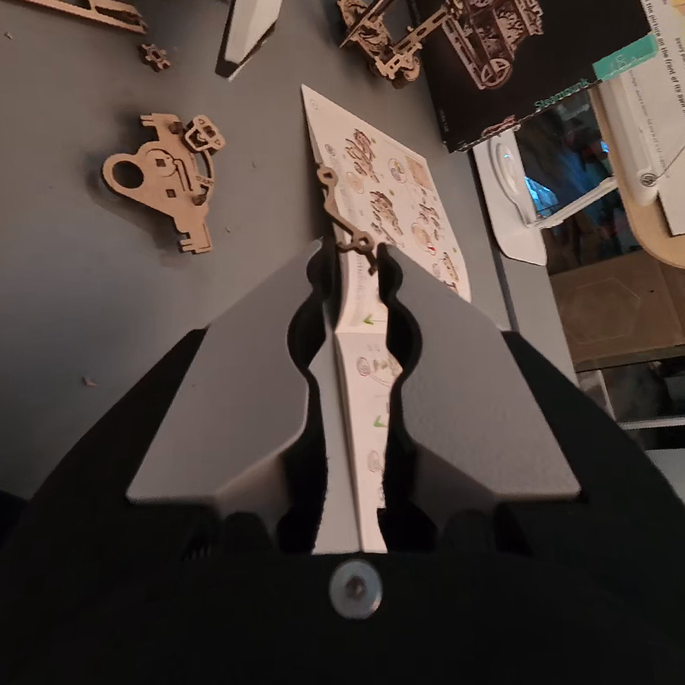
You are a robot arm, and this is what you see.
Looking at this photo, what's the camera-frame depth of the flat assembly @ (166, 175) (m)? The camera is 0.161 metres from the flat assembly @ (166, 175).
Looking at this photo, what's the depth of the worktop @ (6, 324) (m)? The camera is 0.130 metres from the worktop @ (6, 324).
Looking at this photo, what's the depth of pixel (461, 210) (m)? The camera is 0.385 metres from pixel (461, 210).
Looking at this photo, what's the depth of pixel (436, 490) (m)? The camera is 0.073 metres from pixel (436, 490).
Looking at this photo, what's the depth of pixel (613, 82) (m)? The camera is 0.335 metres from pixel (613, 82).
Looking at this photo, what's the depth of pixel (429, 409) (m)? The camera is 0.079 metres from pixel (429, 409).
